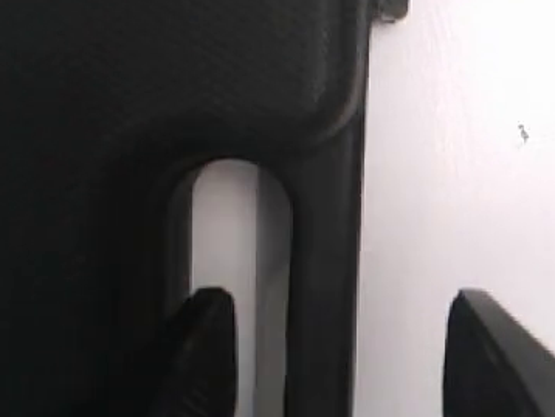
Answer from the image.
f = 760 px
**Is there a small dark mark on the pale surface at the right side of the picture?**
Yes, there is.

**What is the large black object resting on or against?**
The large black object is against a plain white surface.

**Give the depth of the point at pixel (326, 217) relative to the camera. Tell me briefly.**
0.15 m from the camera.

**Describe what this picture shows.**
A close-up of a large black object with a rounded slot cut through it, against a white surface, with two dark gripper fingers at the bottom.

